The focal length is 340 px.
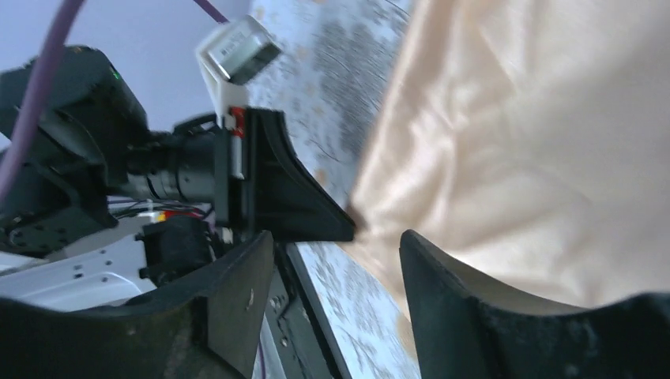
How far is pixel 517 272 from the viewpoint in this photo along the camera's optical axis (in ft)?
0.616

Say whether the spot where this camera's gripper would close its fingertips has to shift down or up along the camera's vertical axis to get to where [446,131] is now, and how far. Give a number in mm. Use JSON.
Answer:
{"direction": "up", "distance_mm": 58}

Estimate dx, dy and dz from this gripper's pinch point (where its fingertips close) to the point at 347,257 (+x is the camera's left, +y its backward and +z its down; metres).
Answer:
(-0.009, -0.176, 0.042)

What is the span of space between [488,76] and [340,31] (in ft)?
0.532

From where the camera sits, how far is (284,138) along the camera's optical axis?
265 millimetres

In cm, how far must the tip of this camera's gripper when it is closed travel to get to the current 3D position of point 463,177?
10.2

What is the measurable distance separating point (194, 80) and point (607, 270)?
2.016ft

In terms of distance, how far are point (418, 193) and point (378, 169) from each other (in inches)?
1.35

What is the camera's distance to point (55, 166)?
22.3 cm

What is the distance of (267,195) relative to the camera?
0.837 ft

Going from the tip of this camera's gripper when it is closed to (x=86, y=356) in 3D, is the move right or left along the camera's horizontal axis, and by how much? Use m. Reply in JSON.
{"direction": "left", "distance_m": 0.033}

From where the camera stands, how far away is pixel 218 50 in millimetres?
231

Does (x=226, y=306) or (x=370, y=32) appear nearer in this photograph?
(x=226, y=306)

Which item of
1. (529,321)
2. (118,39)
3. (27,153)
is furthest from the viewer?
(118,39)

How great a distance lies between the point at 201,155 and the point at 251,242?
0.473 feet

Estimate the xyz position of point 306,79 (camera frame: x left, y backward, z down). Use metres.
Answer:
(0.033, -0.363, -0.121)

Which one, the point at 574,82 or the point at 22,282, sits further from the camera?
the point at 22,282

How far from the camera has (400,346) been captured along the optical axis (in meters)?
0.274

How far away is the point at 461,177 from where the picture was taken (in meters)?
0.210

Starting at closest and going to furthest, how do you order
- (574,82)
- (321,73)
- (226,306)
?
(226,306), (574,82), (321,73)

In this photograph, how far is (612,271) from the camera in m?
0.152

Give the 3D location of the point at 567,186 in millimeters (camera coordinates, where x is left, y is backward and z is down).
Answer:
(-110, -163, -3)

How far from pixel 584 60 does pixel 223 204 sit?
22.1cm

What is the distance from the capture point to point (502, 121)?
0.614ft

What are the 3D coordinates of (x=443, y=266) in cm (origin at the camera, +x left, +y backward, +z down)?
(-3.0, -9.7, 2.1)

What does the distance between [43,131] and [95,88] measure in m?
0.045

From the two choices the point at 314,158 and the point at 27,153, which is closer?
the point at 27,153
